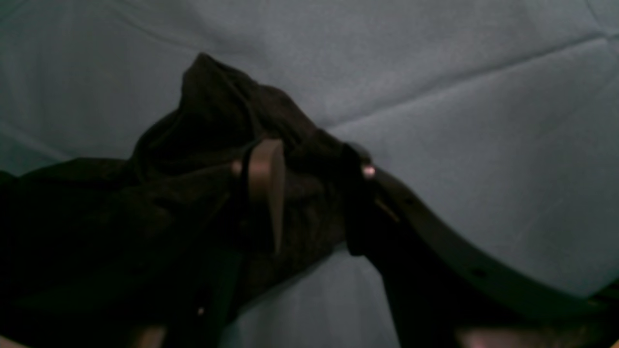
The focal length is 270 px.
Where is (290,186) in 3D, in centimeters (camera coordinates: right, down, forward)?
(-1.3, 0.8, 17.1)

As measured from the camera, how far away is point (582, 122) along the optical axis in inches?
7.65

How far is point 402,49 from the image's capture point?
0.210 meters

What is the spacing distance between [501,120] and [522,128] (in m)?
0.016

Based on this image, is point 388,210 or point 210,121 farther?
point 210,121

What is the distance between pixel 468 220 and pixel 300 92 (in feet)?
0.506

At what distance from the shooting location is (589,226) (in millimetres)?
181

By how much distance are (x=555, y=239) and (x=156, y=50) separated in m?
0.335

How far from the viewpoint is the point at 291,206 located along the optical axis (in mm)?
174

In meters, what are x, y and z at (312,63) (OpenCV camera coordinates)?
(0.002, -0.088, 0.211)

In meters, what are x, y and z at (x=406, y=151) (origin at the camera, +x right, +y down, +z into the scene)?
(0.071, -0.017, 0.195)

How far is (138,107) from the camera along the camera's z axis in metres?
0.212

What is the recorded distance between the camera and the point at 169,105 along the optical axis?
0.211 m

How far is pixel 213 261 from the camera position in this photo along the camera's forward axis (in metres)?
0.077

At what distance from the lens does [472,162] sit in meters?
0.192

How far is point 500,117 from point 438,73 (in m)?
0.056

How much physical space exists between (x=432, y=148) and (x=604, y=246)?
134mm

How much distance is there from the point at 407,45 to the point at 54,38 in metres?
0.304

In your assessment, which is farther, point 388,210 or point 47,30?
point 47,30

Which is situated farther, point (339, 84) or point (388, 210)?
point (339, 84)

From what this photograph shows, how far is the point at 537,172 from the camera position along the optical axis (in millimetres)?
189
